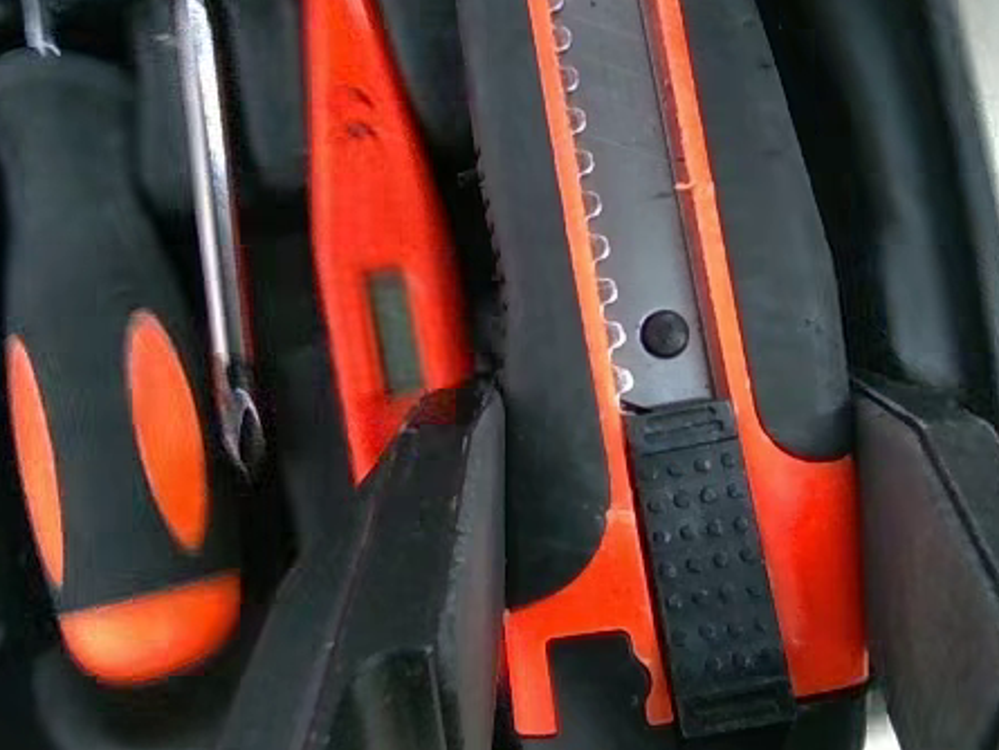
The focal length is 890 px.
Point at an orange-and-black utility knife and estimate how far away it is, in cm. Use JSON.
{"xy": [645, 241], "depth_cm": 10.2}
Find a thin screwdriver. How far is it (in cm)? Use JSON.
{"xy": [196, 153], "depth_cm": 12.0}
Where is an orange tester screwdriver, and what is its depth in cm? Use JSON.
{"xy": [364, 241], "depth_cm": 11.1}
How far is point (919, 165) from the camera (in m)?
0.111
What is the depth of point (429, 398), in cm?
10.3
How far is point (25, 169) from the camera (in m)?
0.117
